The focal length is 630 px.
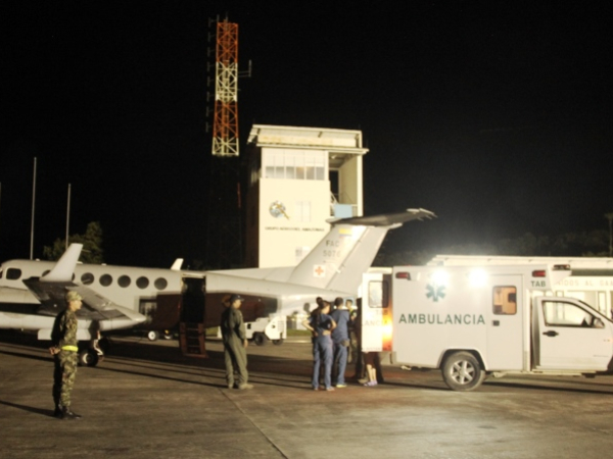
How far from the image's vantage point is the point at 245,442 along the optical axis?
24.3ft

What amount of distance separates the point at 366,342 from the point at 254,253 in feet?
100

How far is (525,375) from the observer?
15.3 metres

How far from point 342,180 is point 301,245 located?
30.0ft

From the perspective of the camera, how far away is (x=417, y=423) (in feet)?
28.5

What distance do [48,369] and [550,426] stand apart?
11.3 m

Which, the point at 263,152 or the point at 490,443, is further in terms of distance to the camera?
the point at 263,152

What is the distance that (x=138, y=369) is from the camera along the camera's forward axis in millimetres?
15215

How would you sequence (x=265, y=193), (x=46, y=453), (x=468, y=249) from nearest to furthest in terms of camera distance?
(x=46, y=453), (x=265, y=193), (x=468, y=249)

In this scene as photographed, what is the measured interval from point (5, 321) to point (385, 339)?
1138 centimetres

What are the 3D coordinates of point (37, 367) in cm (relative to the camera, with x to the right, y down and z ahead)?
(-657, 338, 1511)

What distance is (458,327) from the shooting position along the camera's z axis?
39.6ft

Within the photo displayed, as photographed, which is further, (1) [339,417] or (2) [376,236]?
(2) [376,236]

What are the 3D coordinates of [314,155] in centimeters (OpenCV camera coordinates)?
(52, -511, 4322)

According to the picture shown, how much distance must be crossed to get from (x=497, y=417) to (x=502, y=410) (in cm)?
68

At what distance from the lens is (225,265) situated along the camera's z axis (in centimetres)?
4755

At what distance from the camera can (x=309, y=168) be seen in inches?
1689

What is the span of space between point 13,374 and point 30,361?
320 cm

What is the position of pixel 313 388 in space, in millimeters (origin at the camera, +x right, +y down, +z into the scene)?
(126, 3066, 12104)

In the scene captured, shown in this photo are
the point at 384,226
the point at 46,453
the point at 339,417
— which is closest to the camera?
the point at 46,453

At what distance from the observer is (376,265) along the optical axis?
58.8 meters

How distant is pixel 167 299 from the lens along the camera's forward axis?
741 inches

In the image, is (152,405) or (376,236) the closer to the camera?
(152,405)
